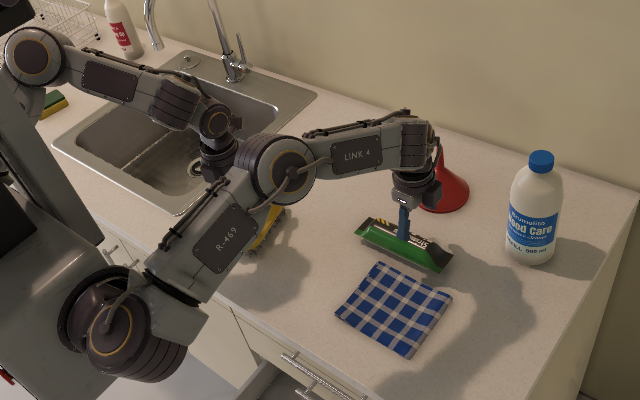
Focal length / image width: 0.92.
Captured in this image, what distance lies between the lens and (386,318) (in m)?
1.02

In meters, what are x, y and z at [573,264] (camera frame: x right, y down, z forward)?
(0.449, 0.114, 1.042)

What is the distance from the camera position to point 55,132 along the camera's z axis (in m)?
1.61

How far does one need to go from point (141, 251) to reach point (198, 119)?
0.64m

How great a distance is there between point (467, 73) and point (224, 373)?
114.4 centimetres

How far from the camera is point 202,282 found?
27.15 inches

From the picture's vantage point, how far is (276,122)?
1473mm

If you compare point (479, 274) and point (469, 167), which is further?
point (469, 167)

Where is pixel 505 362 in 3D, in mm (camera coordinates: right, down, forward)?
(295, 258, 934)

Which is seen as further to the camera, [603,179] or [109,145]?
[109,145]

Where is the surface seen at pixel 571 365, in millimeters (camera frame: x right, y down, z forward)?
(539, 355, 1261)

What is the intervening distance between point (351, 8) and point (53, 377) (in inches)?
37.53

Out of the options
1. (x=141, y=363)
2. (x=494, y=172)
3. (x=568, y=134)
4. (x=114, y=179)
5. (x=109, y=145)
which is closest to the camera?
(x=141, y=363)

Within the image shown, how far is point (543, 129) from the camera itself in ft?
3.88

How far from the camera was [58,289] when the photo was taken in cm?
66.9

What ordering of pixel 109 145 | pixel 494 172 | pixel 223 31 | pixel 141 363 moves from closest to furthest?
pixel 141 363 → pixel 494 172 → pixel 223 31 → pixel 109 145

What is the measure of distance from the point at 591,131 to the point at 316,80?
702 millimetres

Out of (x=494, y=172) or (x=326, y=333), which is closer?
(x=326, y=333)

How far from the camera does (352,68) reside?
1425 mm

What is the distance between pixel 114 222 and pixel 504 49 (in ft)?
2.95

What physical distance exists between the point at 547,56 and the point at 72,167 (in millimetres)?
1131

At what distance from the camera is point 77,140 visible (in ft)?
5.18

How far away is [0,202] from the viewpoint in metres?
0.68
